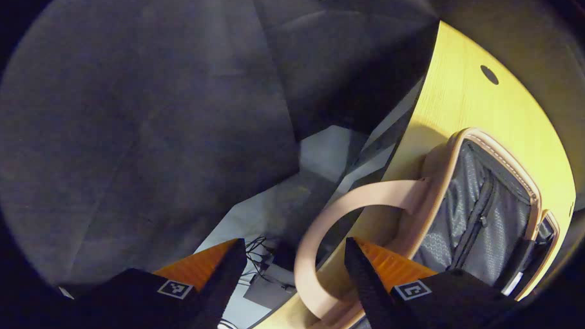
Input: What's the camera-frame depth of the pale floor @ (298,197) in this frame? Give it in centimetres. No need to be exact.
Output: 103
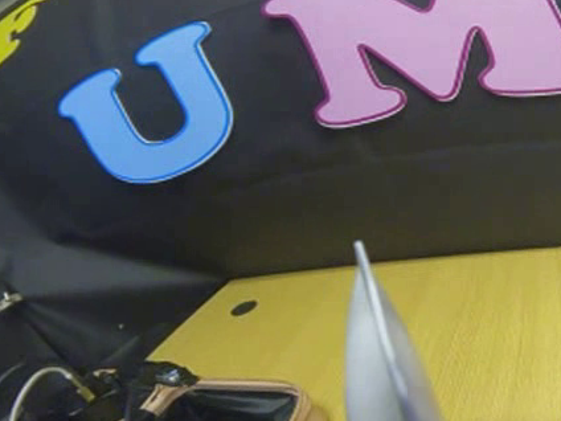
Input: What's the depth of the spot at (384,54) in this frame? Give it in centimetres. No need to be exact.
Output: 44
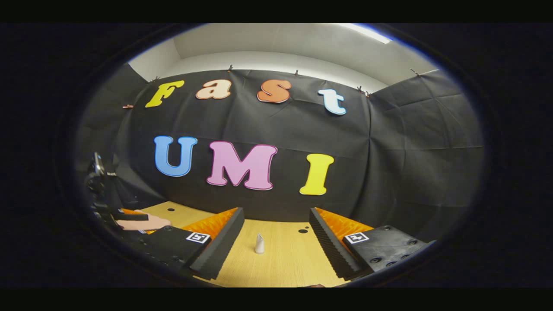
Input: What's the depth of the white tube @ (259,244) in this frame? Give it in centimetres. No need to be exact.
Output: 42
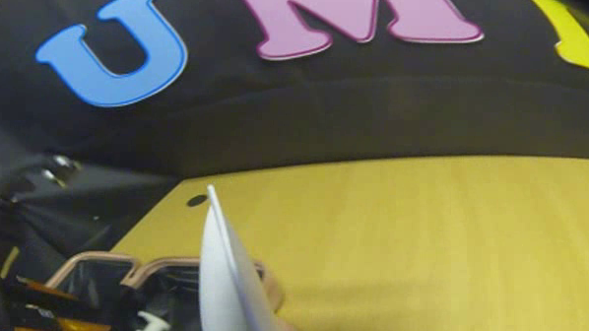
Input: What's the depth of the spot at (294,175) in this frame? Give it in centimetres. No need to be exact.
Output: 64
